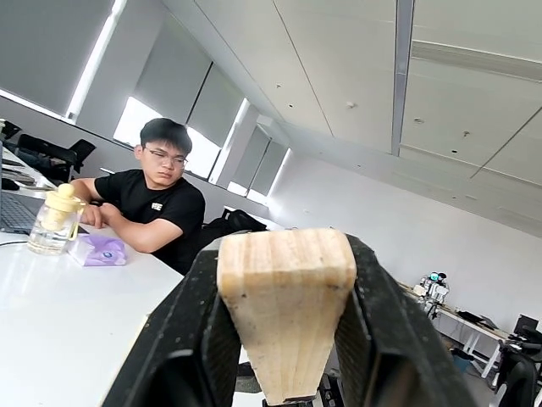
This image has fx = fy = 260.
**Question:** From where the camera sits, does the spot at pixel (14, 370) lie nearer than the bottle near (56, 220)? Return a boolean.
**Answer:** true

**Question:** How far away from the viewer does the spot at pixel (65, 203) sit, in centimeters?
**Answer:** 65.3 cm, roughly.

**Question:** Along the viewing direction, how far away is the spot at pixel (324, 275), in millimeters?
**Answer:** Depth: 61 mm.

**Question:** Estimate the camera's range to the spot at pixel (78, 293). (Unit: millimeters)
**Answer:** Approximately 572 mm.

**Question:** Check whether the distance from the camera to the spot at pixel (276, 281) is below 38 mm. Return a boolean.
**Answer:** false

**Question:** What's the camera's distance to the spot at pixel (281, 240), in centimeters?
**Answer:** About 6.9 cm from the camera.

